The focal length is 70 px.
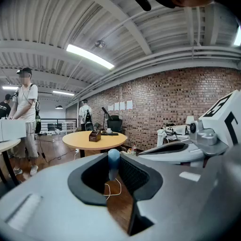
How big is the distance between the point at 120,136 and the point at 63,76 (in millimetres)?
3669

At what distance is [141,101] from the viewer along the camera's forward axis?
2.169m

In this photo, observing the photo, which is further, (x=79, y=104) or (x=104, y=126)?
(x=79, y=104)

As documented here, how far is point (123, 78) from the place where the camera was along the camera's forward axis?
98.90 inches

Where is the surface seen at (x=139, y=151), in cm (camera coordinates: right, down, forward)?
(63.3, 98.9, 220.8)

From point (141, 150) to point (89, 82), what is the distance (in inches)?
162.09

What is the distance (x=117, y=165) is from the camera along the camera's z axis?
101 millimetres

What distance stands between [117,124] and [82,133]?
1.209 meters

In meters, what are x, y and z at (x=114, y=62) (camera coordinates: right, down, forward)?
(-0.181, -2.058, 2.082)

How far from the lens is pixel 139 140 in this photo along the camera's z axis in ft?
7.274

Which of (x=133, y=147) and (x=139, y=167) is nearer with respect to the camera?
(x=139, y=167)

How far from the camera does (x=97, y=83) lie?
2904 mm

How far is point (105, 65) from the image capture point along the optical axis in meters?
1.516

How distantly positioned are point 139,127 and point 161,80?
1.554 m

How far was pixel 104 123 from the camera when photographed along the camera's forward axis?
3.182 meters

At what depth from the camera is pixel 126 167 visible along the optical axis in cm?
8.5
